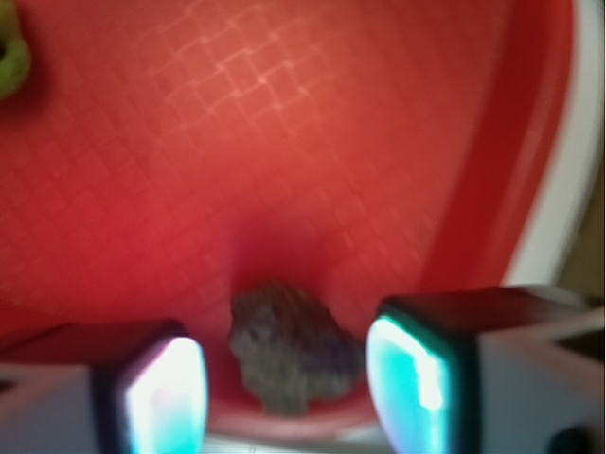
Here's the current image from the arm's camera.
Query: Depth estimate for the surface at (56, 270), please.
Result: 99 mm or so.
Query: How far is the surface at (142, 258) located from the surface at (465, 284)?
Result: Somewhere around 107 mm.
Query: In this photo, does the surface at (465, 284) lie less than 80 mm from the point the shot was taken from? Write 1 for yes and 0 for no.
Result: 0
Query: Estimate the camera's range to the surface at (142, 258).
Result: Depth: 101 mm.
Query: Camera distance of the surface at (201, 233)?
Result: 100 mm or so.
